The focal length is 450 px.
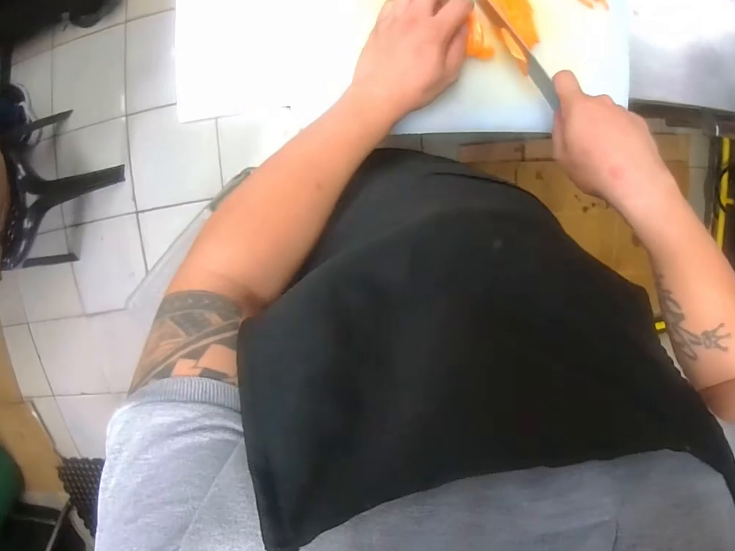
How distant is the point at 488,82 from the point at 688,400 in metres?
0.381

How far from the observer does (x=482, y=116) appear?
1.501 feet

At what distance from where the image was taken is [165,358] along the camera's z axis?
0.788 ft

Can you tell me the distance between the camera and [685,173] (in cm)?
142.3

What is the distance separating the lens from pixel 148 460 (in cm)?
18.9

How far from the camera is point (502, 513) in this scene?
0.153 metres

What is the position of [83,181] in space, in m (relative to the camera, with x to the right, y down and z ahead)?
(-0.907, -0.287, 1.195)

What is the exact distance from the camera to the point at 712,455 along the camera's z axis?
0.536 feet

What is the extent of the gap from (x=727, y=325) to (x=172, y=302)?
1.381 ft

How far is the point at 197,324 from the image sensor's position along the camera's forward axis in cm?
25.4

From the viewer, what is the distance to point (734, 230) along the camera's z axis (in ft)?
4.058

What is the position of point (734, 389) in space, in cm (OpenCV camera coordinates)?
(29.6, 9.6, 27.2)

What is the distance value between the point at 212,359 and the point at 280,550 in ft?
0.408

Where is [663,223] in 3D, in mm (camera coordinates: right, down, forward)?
(230, -43, 299)

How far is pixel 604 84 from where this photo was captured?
1.456 ft
